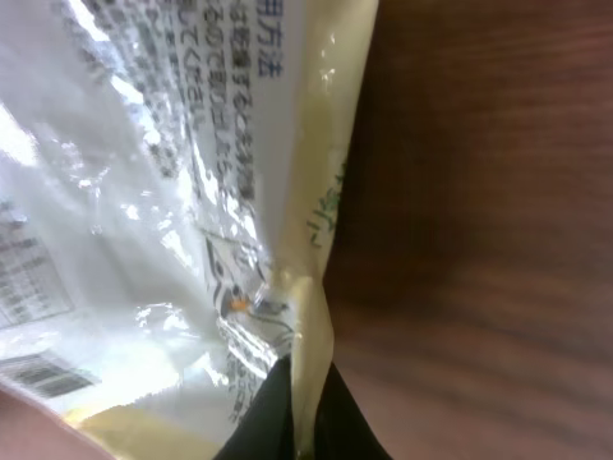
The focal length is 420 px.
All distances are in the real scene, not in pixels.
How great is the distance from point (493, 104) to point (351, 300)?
5.8 cm

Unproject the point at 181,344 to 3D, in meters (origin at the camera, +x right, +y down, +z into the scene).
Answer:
(-0.041, 0.037, 0.135)

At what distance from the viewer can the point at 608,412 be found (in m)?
0.088

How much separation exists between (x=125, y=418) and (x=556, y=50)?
15.9 cm

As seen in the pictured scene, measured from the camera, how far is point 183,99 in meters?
0.107

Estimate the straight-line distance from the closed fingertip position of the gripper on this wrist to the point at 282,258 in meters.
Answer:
0.031

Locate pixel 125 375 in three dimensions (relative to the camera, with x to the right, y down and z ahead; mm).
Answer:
(-63, 51, 144)

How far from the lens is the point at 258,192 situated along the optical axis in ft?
0.348

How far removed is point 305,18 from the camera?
3.60 inches

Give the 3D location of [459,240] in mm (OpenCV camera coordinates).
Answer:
(34, 2, 93)

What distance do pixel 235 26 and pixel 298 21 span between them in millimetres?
15

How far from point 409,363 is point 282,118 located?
0.070 meters

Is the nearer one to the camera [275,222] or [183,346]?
[275,222]

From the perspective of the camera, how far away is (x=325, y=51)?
0.093m

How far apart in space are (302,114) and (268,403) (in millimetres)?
64

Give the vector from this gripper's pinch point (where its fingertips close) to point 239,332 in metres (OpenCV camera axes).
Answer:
(-0.019, -0.005, 0.026)

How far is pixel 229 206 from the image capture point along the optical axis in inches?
4.36

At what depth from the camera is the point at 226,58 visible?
0.099m

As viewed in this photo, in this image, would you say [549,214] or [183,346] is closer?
[549,214]

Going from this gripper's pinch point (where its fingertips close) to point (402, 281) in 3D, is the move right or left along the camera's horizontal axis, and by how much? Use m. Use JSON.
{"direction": "right", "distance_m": 0.025}

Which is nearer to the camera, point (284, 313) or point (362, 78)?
point (362, 78)

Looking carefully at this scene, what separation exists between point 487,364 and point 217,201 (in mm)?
79

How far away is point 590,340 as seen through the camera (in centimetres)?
8.6

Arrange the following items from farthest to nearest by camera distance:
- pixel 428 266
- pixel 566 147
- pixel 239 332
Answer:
pixel 239 332 > pixel 428 266 > pixel 566 147

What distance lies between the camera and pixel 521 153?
0.082 metres

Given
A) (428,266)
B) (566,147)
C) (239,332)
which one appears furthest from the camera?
(239,332)

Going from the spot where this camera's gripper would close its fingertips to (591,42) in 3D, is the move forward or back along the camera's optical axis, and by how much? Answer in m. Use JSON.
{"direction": "back", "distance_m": 0.023}
